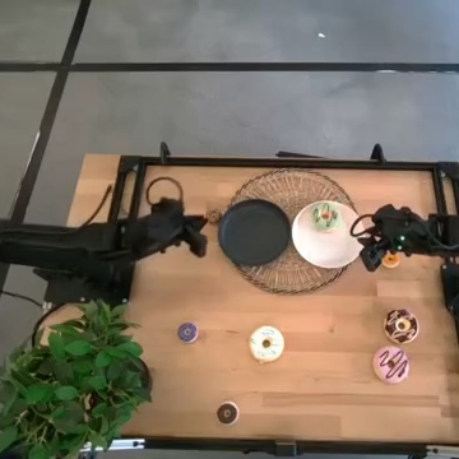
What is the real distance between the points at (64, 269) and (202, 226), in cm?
31.4
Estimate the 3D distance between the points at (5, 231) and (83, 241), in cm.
12.9
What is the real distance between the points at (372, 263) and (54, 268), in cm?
69.0
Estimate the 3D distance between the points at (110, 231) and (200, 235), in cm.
18.5
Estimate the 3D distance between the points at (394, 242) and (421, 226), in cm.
11.4
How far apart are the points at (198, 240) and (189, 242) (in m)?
0.031
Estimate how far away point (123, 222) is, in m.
0.842
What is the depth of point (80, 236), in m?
0.797
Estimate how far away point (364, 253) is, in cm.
88.6
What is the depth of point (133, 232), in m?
0.808
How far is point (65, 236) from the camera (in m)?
0.783
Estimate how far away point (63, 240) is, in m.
0.777
